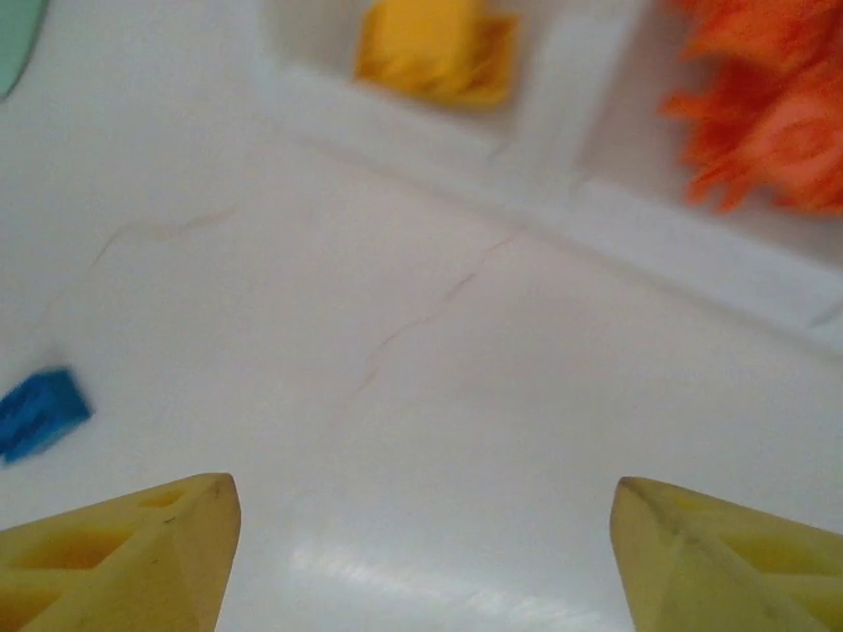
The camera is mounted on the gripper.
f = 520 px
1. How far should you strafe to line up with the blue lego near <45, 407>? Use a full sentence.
In the left-right direction, the blue lego near <45, 407> is displaced from the claw by 0.197m left.
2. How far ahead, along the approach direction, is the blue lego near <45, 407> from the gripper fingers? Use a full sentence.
The axial distance from the jaws to the blue lego near <45, 407> is 0.145m.
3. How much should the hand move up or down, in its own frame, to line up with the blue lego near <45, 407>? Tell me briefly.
You'd move 0.090m down.
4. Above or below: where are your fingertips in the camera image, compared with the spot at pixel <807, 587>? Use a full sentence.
The fingertips appear above the spot at pixel <807, 587> in the camera image.
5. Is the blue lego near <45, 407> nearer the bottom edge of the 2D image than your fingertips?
No.
